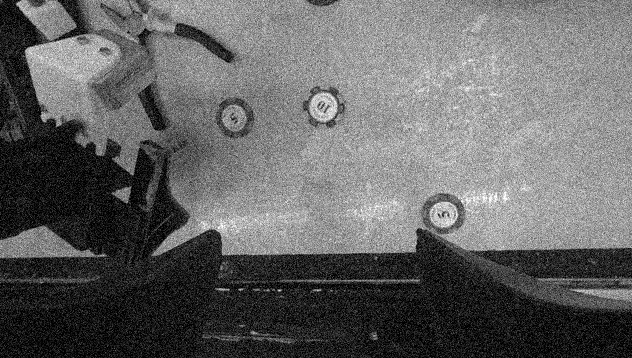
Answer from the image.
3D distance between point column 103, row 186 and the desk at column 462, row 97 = 0.293 metres
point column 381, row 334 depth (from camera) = 0.348 metres
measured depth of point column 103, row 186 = 0.225 metres
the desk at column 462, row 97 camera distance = 0.284 metres
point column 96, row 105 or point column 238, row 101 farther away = point column 238, row 101
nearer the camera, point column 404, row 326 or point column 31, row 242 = point column 404, row 326
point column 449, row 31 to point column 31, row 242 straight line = 0.548 metres
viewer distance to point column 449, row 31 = 0.274 metres
